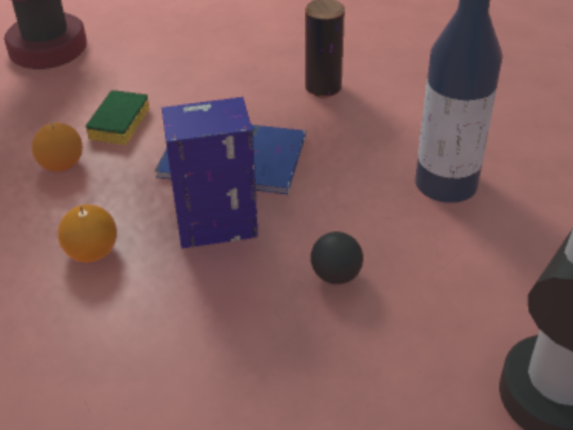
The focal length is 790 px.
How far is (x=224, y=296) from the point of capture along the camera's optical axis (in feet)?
2.81

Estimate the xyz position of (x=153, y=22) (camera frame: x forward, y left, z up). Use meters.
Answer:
(1.285, 0.222, 0.321)

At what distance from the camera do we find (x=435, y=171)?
93.5 centimetres

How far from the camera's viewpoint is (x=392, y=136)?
105.4 cm

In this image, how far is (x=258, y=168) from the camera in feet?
3.25

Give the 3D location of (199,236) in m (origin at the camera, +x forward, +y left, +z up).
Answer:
(0.899, 0.100, -0.024)

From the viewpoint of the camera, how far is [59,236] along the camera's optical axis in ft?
2.84

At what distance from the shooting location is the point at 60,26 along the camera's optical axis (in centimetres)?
118.6

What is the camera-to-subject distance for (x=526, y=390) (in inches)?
28.72

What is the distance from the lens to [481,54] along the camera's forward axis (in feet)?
2.71

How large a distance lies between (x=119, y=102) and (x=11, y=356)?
1.351 ft
